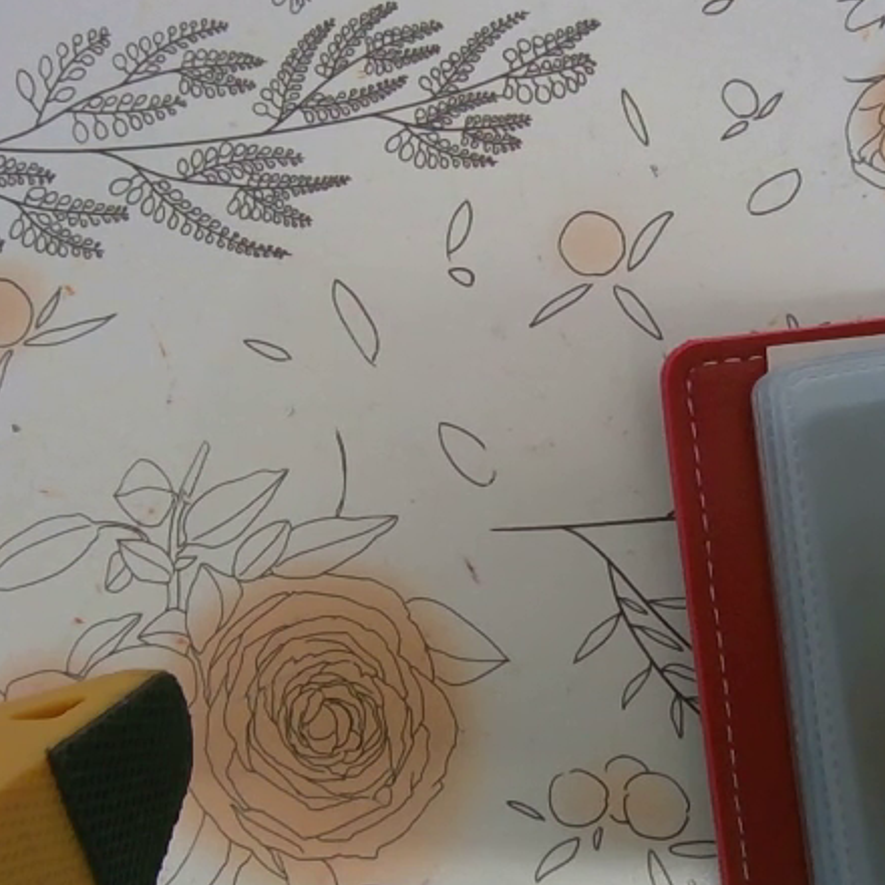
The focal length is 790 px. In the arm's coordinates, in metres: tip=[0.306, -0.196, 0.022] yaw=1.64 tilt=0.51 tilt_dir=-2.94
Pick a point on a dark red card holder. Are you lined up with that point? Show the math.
Dark red card holder: pixel (711, 373)
Spot straight below the gripper: (573, 673)
Error right in the image ≈ 0.020 m
Error up in the image ≈ 0.041 m
Image right, in the arm's axes = (cos(yaw), sin(yaw)) = (cos(1.64), sin(1.64)) = (-0.069, 0.998)
Image up, in the arm's axes = (-sin(yaw), cos(yaw)) = (-0.998, -0.069)
Move = error right · image right + error up · image up = 0.020 · (-0.069, 0.998) + 0.041 · (-0.998, -0.069) = (-0.042, 0.017) m
Target = tip + move = (0.306, -0.196) + (-0.042, 0.017) = (0.264, -0.179) m
Distance to move = √((-0.042)² + 0.017²) = 0.045 m
Lined up (within 0.02 m)? 0.045 ≥ 0.02, so no
